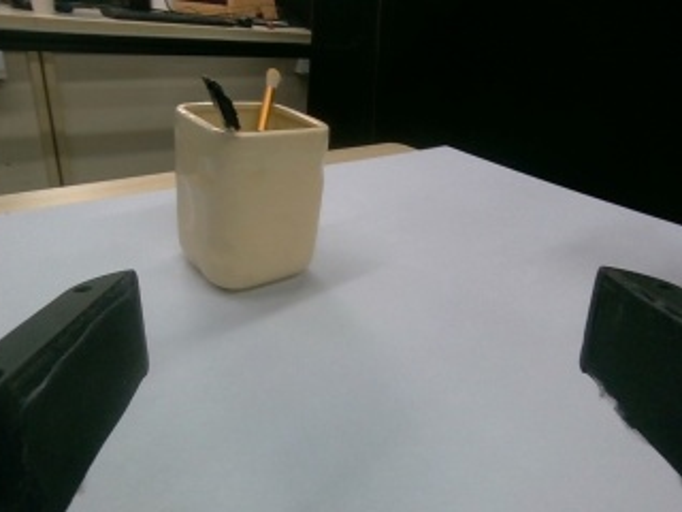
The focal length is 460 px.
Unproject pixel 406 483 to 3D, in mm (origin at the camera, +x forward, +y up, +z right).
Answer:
(205, -100, 28)

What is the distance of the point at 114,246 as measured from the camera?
344 millimetres

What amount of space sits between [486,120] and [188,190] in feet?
3.570

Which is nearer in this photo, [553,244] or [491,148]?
[553,244]

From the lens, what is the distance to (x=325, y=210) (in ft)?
1.513

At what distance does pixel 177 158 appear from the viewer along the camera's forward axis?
30.2cm

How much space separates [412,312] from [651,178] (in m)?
0.853

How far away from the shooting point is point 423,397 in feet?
0.827

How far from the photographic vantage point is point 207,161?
0.878 feet

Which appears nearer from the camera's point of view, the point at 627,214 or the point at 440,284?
the point at 440,284

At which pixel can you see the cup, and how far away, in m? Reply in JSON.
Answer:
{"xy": [250, 197], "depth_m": 0.276}

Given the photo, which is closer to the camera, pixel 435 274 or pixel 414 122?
pixel 435 274

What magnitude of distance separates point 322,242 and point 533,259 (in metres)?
0.190

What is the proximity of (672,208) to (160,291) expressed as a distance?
984 mm

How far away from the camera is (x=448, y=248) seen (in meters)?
0.420

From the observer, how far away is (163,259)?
338mm

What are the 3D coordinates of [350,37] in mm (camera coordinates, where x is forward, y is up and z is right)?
(1452, 687, 28)

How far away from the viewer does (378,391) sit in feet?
0.826

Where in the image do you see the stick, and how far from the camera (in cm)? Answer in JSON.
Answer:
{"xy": [267, 99], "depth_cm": 33.4}
